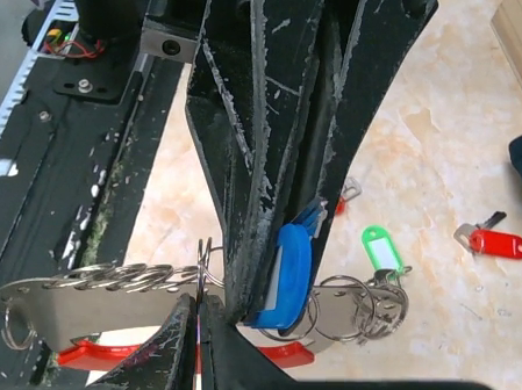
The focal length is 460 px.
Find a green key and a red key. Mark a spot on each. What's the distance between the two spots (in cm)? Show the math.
Green key: at (379, 248), depth ~ 38.0 cm
Red key: at (493, 240), depth ~ 37.6 cm
Difference in the image plane ~ 9.5 cm
Depth difference = 38.0 - 37.6 = 0.4 cm
Total distance = sqrt(difference in the image plane**2 + depth difference**2) = sqrt(9.5**2 + 0.4**2) = 9.5 cm
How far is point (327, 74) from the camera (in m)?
0.10
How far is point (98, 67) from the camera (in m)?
0.47
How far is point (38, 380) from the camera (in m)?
0.36
